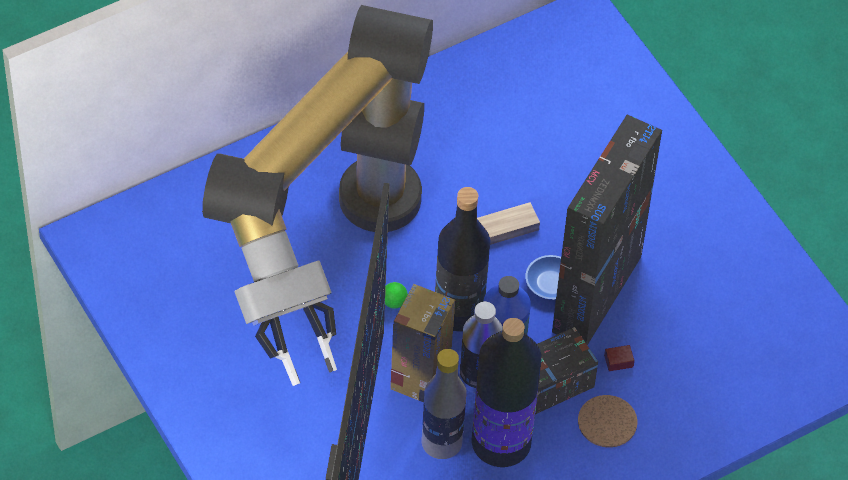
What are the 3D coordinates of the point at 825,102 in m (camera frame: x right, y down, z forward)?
(0.753, -0.258, 5.618)

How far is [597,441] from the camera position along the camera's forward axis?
439.8 cm

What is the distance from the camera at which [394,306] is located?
14.768ft

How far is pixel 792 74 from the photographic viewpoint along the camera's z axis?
565.3 cm

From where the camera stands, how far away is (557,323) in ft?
14.697

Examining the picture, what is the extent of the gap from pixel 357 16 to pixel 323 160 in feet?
1.322

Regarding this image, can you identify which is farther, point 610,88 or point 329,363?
point 610,88

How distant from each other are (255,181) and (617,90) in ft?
2.402

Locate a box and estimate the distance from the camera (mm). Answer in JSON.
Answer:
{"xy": [606, 228], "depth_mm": 4254}

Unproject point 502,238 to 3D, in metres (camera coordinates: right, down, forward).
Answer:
(0.120, -0.002, 4.592)

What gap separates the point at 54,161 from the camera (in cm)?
448.3

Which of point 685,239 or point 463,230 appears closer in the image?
point 463,230

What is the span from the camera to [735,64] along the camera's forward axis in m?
5.662

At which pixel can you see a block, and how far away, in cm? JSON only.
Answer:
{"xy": [510, 223], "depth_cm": 459.2}

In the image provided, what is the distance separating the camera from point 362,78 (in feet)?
14.189

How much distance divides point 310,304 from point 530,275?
1.261ft

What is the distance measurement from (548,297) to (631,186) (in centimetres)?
30.4

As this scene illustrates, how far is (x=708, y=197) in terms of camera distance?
4.658m

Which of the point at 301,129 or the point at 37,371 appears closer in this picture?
the point at 301,129
